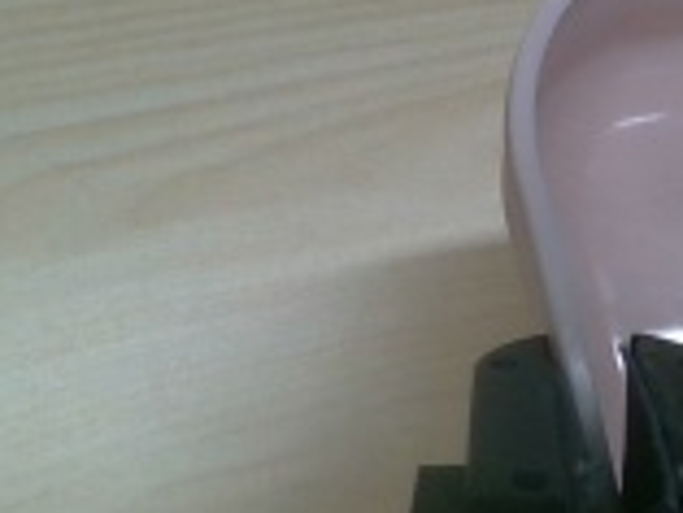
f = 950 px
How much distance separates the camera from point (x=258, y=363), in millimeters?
204 millimeters from the camera.
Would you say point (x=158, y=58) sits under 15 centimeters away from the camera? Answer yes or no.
no
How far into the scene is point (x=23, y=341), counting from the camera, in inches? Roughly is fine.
Around 8 inches.
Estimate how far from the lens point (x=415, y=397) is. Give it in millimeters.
Roughly 206 millimeters from the viewpoint.
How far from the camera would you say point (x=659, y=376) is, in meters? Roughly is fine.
0.10 meters from the camera.
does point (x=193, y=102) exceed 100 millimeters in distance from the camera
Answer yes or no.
yes
